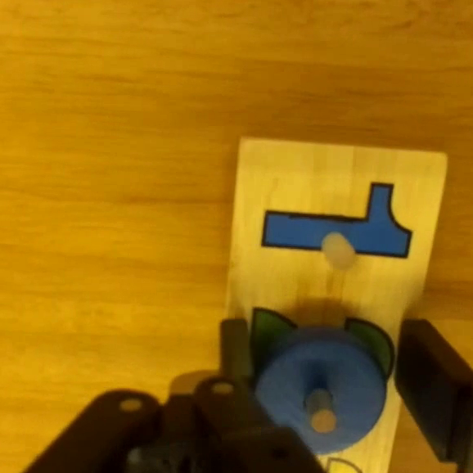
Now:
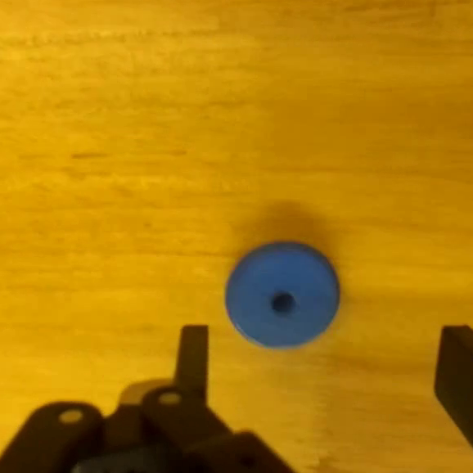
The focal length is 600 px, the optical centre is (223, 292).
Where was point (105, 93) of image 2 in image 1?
out of view
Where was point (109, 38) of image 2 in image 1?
out of view
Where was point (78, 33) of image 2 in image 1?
out of view
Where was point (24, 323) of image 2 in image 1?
out of view
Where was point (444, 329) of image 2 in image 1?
moved
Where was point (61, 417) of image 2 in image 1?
on the gripper
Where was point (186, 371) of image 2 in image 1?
on the gripper
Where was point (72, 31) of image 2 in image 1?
out of view
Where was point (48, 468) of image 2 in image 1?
on the gripper
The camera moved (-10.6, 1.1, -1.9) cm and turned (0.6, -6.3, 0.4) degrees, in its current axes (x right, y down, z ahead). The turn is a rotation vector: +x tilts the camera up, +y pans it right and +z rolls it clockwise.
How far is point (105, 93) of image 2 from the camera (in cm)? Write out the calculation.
In image 1: out of view, so can't triangulate
Estimated depth: about 19.7 cm
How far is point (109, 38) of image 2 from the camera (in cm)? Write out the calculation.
In image 1: out of view, so can't triangulate
Estimated depth: about 19.1 cm
